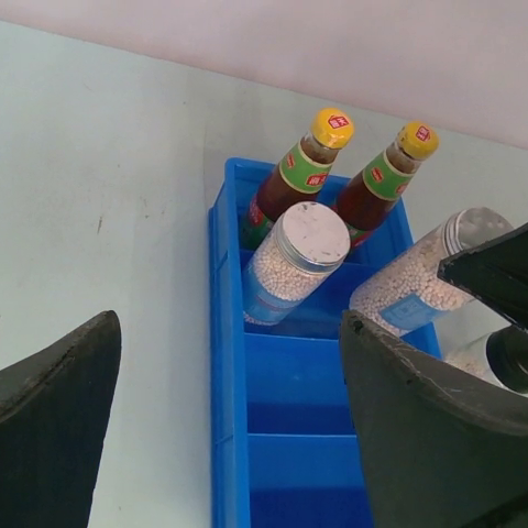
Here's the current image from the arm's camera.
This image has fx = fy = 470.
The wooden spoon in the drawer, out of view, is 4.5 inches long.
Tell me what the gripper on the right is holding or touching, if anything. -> A clear jar of small pale beads
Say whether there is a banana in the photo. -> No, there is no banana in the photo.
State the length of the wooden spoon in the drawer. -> 4.5 inches
How far ahead of the fingertips is the tray at (283, 441), measured along the gripper's pointing direction? I need it in centimeters. Use a full sentence. -> Along the tool axis, the tray at (283, 441) sits beyond the tool tip by 5.9 cm.
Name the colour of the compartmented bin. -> The compartmented bin is blue.
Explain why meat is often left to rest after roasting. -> Resting lets the juices redistribute so that less is lost when the meat is cut.
Which direction and how far sideways to align the fingertips with the tray at (283, 441)? I need it in centimeters. Use a full sentence. -> Compared with the fingertips, the tray at (283, 441) sits off to the side by 4.3 cm to the right.
